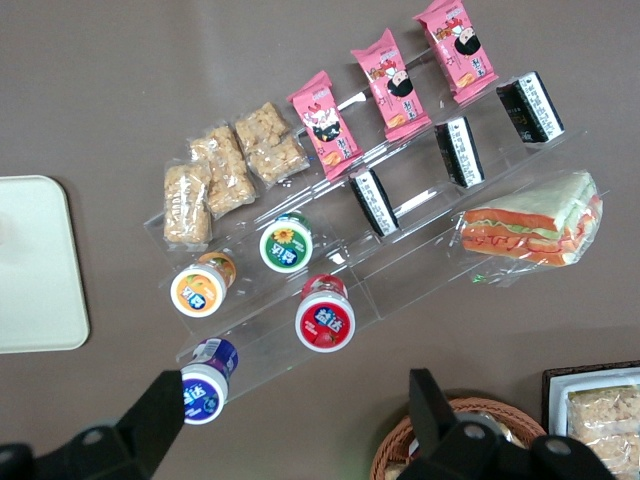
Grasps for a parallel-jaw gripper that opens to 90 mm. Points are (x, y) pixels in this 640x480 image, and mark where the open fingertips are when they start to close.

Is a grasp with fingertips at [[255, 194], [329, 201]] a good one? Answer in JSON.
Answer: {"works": false, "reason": "misses"}

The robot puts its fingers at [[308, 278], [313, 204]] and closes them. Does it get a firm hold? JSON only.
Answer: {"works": false, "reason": "blocked"}

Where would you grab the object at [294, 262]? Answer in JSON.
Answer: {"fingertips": [[254, 241], [321, 238]]}

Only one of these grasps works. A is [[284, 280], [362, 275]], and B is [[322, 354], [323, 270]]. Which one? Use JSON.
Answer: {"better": "B", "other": "slips"}

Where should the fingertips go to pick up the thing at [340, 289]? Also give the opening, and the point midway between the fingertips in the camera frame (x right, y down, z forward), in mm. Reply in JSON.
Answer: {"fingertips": [[286, 314], [362, 312]], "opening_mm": 75, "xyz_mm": [0, 72, 380]}

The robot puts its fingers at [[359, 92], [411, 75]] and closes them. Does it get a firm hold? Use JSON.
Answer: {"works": true}

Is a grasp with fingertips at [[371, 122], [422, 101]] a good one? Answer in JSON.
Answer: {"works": false, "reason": "blocked"}

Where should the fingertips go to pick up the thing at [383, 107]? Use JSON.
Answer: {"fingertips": [[361, 112], [416, 79]]}

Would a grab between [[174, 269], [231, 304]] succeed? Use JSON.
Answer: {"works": true}

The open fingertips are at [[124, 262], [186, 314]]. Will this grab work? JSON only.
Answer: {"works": false, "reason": "slips"}

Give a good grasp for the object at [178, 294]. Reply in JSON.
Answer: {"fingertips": [[179, 261], [229, 307]]}

